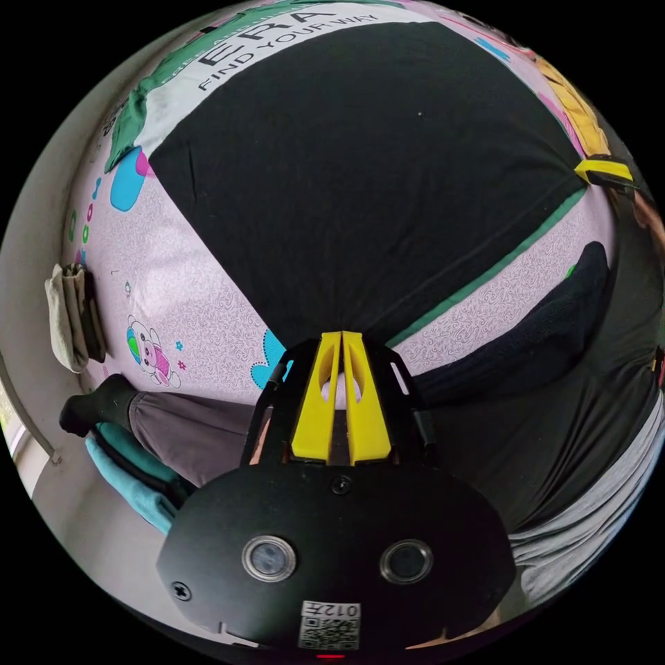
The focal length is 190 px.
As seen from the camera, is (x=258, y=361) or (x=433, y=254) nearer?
(x=433, y=254)

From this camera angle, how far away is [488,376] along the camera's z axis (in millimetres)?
197

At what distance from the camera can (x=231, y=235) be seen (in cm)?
19.3

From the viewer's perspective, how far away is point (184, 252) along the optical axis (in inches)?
7.93

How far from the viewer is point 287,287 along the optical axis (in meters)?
0.21

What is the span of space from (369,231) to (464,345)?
17.1 centimetres

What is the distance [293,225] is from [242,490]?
0.22 meters

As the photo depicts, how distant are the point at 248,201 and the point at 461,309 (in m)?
0.27

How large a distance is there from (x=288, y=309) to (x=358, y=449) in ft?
0.61

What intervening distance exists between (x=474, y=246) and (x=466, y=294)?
0.183 feet

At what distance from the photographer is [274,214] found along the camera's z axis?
184mm

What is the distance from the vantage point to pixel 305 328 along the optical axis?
23.0 cm

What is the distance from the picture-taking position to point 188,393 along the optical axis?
0.989ft

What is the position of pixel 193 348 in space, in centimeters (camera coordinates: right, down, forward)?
(-22.3, 1.4, 26.0)

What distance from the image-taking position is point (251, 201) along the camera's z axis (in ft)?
0.58

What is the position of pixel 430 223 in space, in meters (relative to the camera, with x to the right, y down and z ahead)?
(0.100, -0.121, 0.169)

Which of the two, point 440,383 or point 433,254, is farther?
point 440,383

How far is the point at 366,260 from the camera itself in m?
0.19

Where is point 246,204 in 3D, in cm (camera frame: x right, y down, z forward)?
(-10.1, -15.3, 17.8)

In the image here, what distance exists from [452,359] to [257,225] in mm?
282

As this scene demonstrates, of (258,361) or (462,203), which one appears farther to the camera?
(258,361)
